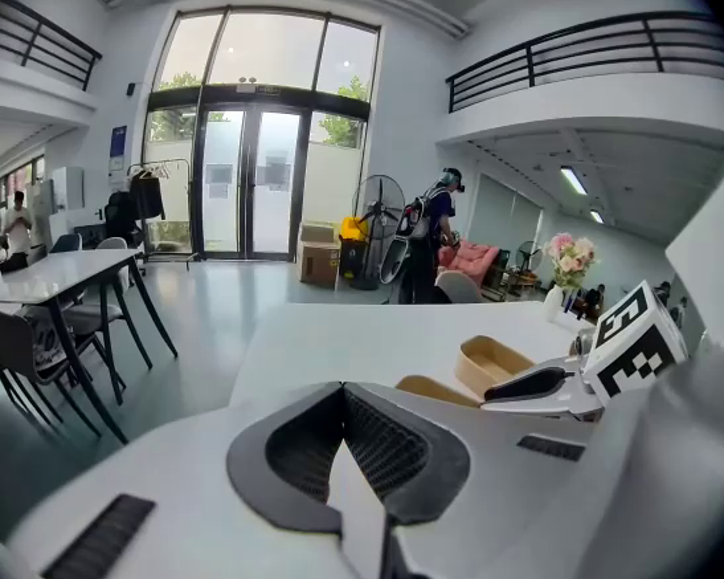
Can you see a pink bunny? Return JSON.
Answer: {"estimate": false}
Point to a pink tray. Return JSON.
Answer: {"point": null}
